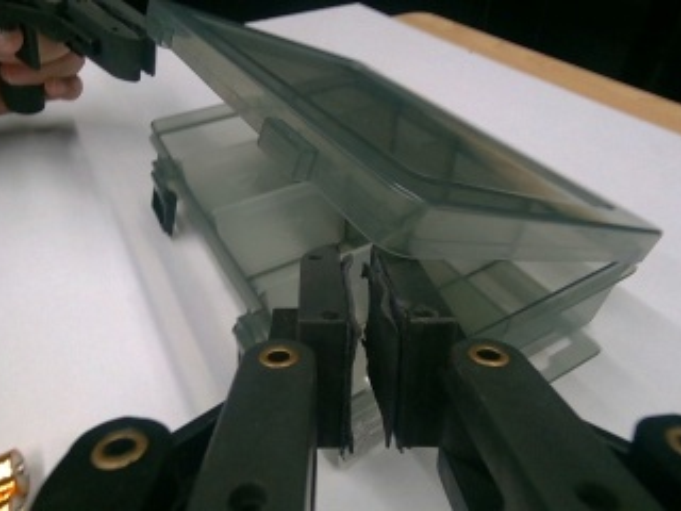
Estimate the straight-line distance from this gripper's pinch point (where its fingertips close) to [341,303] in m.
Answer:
0.036

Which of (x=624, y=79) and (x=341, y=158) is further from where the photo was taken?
(x=624, y=79)

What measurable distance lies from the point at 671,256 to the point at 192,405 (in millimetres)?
231

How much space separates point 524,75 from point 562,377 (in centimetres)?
30.5

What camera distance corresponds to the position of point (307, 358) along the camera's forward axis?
6.6cm

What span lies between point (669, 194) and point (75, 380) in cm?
31.4

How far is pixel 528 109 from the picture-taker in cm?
35.1

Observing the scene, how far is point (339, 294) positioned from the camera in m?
0.079

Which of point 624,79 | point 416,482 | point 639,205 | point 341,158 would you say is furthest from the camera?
point 624,79

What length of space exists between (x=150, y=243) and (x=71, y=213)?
0.058 m

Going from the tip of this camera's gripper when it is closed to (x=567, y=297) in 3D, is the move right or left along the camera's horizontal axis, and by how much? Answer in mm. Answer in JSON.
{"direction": "right", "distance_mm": 70}

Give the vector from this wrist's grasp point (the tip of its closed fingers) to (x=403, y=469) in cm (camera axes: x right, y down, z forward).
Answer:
(1.8, 6.3, 3.9)

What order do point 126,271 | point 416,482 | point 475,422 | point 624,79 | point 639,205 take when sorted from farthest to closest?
1. point 624,79
2. point 639,205
3. point 126,271
4. point 416,482
5. point 475,422

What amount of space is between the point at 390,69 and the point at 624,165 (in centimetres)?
20.8

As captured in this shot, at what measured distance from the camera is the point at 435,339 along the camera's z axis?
0.074 meters

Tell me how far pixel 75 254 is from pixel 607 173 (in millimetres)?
303

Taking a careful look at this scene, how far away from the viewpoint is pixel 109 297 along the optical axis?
20.4 centimetres

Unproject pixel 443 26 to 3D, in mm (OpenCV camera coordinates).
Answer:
(123, -276, 563)

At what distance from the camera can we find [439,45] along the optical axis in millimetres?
456

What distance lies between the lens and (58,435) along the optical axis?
0.156m

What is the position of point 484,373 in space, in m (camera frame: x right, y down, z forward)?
(0.020, 0.017, 0.066)

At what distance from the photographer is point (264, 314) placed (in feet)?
0.470

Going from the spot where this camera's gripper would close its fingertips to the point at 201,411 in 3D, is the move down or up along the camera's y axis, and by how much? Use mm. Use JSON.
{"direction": "down", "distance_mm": 50}

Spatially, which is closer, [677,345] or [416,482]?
[416,482]

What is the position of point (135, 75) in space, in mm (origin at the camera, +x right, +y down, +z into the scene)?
(-99, -87, 216)

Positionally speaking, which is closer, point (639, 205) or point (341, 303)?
point (341, 303)

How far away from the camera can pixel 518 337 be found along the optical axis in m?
0.136
